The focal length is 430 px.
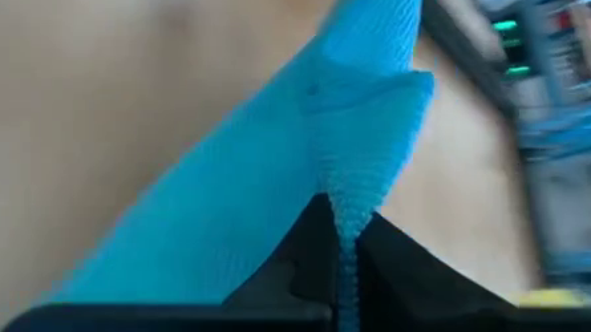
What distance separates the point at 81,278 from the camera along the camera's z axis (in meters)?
0.143

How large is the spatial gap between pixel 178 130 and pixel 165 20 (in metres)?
0.056

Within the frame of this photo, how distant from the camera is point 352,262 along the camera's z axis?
0.250ft

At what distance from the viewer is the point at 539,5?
333.9 centimetres

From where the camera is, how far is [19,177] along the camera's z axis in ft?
0.454

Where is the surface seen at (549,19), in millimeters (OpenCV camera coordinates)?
(1955, -1133, 3290)

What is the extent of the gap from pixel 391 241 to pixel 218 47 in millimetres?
174

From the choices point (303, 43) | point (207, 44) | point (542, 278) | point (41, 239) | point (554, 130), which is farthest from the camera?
point (554, 130)

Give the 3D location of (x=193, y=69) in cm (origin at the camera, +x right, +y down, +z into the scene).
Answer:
(-5.0, -4.7, 20.7)

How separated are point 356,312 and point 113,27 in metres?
0.162

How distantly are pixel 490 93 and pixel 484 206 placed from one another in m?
0.197

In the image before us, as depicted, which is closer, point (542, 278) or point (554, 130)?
point (542, 278)

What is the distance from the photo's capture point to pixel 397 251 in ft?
0.245

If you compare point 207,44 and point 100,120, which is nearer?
point 100,120

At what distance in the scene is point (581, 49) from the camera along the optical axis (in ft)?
10.463

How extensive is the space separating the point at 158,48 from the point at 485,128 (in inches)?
17.61

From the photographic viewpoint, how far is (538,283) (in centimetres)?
50.8

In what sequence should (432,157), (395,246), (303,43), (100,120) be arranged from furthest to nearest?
1. (432,157)
2. (303,43)
3. (100,120)
4. (395,246)

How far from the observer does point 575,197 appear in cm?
351.0

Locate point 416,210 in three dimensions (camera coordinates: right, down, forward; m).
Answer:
(0.093, 0.034, 0.335)

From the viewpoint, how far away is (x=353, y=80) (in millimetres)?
143

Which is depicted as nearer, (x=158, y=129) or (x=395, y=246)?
(x=395, y=246)
